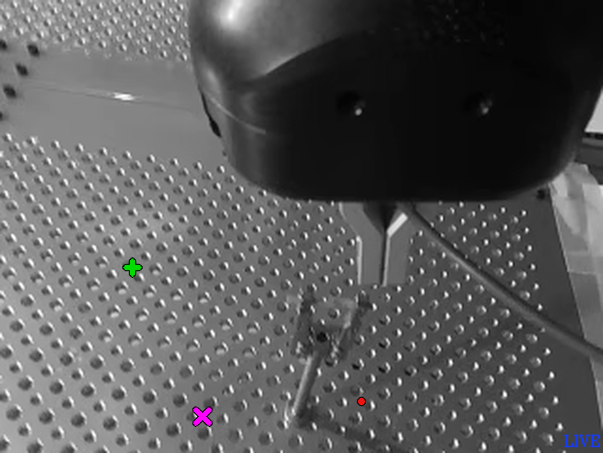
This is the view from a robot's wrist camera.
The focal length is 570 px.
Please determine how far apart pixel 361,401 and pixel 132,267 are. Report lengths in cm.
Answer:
About 20.1 cm.
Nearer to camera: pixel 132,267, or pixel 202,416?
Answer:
Pixel 202,416.
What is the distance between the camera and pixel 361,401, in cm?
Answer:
About 40.1 cm.
